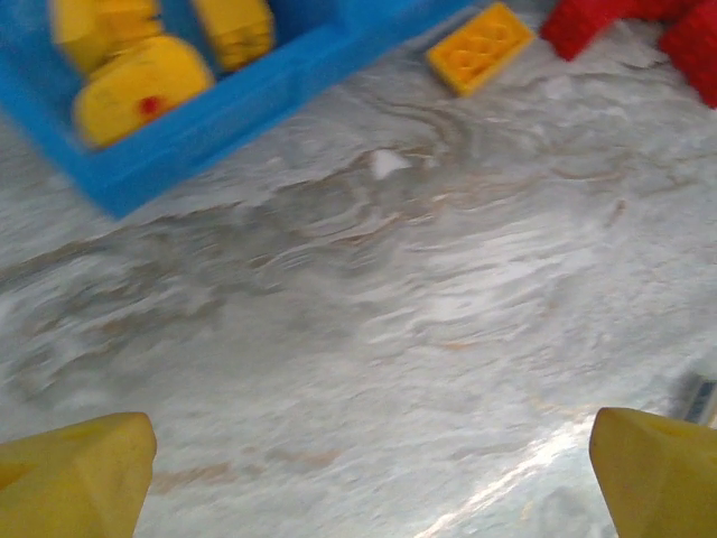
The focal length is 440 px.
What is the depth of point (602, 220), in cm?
27.4
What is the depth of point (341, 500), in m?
0.219
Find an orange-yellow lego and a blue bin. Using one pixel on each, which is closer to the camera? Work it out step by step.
Orange-yellow lego: pixel (489, 42), depth ≈ 26.5 cm
Blue bin: pixel (329, 38), depth ≈ 20.7 cm
Depths: 20.7 < 26.5
Closer: blue bin
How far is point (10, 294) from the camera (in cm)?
21.8
